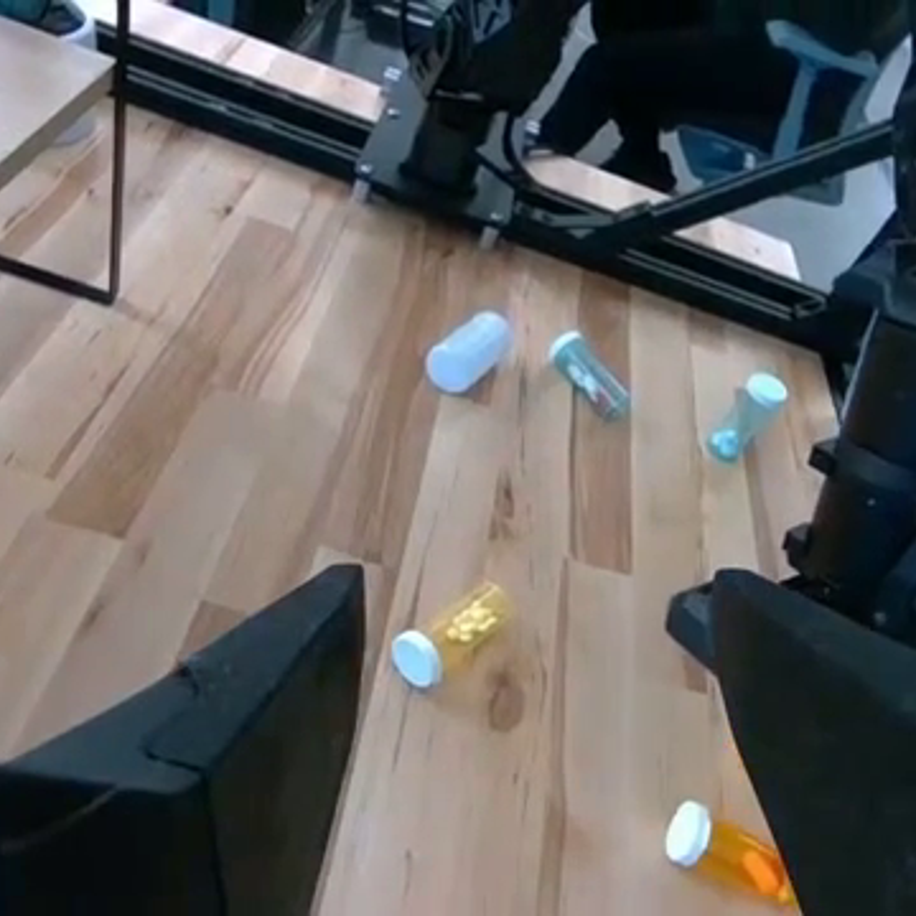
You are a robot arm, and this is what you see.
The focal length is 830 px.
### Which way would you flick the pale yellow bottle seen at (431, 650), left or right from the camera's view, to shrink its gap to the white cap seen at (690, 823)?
Right.

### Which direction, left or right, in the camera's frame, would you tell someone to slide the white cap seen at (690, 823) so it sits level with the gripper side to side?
Left.

